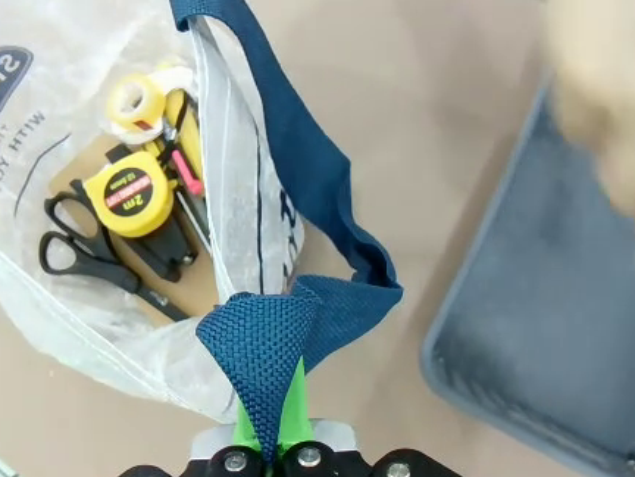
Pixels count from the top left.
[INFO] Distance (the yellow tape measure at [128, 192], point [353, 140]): 7.3 in
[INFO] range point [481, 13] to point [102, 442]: 20.1 in
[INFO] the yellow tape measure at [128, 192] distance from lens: 14.5 in
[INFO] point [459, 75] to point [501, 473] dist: 12.7 in
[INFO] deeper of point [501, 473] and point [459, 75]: point [459, 75]
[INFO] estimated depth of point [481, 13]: 17.1 in
